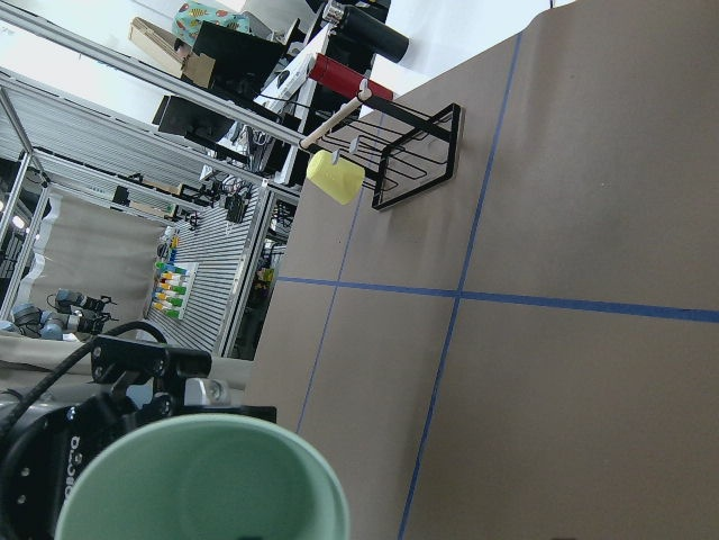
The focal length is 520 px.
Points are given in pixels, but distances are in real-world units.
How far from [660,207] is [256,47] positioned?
184.2 cm

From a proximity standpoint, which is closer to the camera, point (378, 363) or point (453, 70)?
point (378, 363)

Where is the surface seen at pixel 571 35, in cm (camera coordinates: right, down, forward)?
(27.1, -29.7, 66.2)

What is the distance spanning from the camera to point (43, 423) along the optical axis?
0.255m

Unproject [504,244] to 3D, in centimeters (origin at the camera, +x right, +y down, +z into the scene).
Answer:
(18.5, -3.0, 66.2)

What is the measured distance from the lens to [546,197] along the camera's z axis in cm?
61.9

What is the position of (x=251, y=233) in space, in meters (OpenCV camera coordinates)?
(-0.418, -0.133, 1.995)

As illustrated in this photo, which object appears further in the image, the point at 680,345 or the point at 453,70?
the point at 453,70

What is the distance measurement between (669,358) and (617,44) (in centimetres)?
36.5

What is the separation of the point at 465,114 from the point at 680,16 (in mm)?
341

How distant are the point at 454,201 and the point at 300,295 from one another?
55.7 cm

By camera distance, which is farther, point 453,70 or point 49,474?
point 453,70

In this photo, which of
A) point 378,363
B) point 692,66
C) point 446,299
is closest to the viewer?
point 692,66

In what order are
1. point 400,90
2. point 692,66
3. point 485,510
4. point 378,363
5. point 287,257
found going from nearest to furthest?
1. point 692,66
2. point 485,510
3. point 378,363
4. point 400,90
5. point 287,257

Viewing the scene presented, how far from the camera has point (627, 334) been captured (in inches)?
18.90

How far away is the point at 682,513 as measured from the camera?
0.398 metres

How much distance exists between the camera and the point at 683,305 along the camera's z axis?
44.2 cm

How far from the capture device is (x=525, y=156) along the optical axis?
0.674 m

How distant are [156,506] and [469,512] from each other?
1.439 ft

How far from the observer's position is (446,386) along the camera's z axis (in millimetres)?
683

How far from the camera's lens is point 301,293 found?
124.1 centimetres

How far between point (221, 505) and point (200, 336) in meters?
2.070

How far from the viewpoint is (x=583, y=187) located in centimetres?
57.5
